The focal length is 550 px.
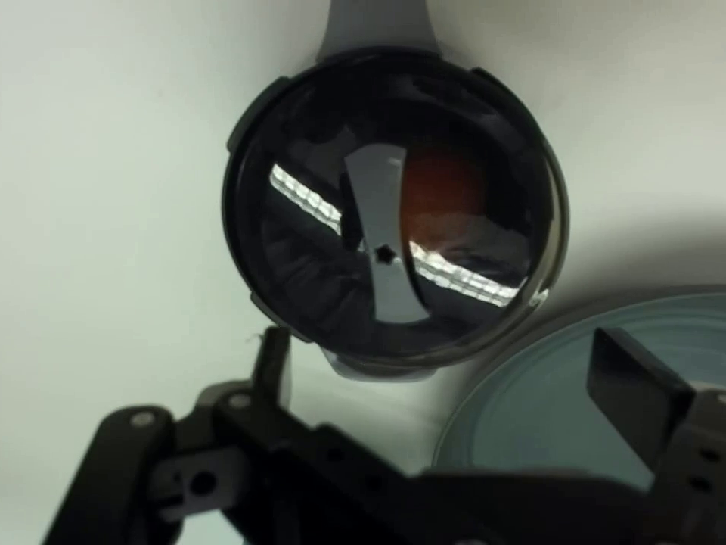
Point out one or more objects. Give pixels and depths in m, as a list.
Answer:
- grey plate (540,408): 0.333 m

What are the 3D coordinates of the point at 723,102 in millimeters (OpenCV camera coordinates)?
(155, -74, 250)

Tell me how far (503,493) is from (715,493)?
0.100ft

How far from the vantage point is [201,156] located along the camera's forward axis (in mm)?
272

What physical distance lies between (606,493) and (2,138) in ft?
0.996

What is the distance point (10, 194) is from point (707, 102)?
0.341 metres

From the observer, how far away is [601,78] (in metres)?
0.247

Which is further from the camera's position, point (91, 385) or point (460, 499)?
point (91, 385)

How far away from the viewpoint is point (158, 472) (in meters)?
0.097

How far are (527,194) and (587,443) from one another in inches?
8.78

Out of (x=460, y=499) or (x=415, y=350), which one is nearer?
(x=460, y=499)

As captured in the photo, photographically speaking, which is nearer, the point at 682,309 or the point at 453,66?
the point at 453,66

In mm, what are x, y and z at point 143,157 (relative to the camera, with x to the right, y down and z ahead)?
(-111, -58, 273)

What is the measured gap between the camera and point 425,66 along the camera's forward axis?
17.5 centimetres

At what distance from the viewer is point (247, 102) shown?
0.846ft

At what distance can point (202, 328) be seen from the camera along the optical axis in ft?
1.068

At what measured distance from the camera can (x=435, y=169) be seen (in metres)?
0.179

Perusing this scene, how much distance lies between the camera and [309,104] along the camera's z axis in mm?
179
